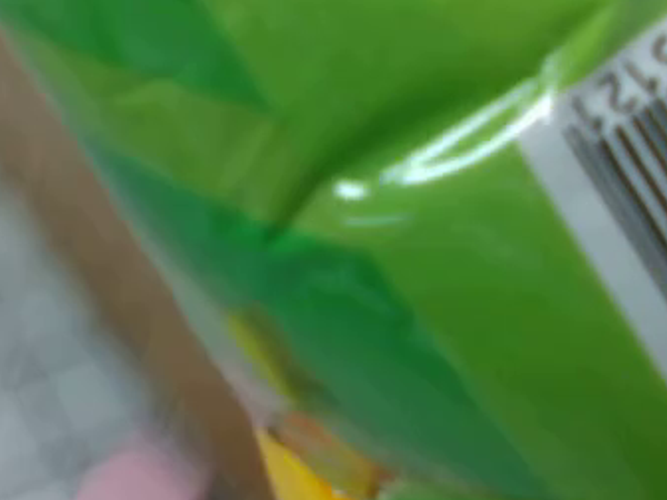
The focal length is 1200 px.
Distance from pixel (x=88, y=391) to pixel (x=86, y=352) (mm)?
20 millimetres.

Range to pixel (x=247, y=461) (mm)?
410 millimetres.

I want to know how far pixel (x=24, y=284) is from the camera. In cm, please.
48.7 centimetres.

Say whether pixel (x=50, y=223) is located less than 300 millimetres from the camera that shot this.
Nope.

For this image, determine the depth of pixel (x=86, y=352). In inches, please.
18.4 inches.

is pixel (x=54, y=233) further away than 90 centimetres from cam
Nope.

